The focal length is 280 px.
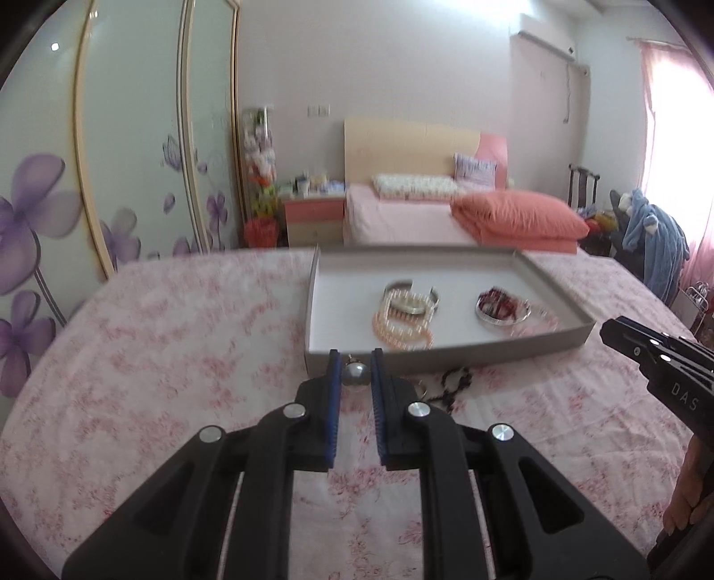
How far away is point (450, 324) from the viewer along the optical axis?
293 millimetres

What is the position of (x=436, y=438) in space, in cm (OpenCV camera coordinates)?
(2.1, 3.8, 6.1)

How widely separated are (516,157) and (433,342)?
9.049 ft

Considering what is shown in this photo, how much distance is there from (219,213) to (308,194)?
26.15 inches

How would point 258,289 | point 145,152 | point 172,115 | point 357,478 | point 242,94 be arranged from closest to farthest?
point 357,478 → point 258,289 → point 145,152 → point 172,115 → point 242,94

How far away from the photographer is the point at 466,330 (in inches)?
11.12

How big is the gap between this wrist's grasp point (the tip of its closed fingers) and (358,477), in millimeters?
95

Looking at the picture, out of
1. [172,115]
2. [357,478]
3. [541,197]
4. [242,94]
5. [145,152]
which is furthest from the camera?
[242,94]

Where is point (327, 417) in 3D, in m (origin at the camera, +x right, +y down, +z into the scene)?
(-0.008, 0.037, 0.074)

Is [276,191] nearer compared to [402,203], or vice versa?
[402,203]

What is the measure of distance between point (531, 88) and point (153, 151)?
311.6cm

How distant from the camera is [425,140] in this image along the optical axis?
198.2 cm

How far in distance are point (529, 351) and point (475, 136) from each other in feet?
7.91

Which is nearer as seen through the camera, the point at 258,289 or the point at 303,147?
the point at 258,289

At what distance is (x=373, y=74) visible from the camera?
170.9 centimetres

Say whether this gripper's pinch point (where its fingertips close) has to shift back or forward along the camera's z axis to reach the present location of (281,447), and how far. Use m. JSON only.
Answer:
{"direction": "back", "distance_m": 0.072}

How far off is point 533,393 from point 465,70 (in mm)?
2632

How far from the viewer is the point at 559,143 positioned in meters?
2.03

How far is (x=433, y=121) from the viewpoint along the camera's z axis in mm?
1956

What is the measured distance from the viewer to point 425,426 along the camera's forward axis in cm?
6.7

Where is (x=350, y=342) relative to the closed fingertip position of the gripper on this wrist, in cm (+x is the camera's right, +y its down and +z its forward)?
(-0.5, 1.7, 13.9)

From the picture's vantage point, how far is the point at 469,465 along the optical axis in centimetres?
6.0

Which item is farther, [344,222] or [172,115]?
[344,222]

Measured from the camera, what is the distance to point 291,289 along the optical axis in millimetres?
352

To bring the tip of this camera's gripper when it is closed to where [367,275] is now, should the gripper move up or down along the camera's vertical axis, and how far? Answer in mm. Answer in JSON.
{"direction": "up", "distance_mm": 55}

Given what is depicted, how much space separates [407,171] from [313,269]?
207.4cm

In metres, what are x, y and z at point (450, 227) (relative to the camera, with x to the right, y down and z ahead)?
(0.522, -0.352, 1.438)
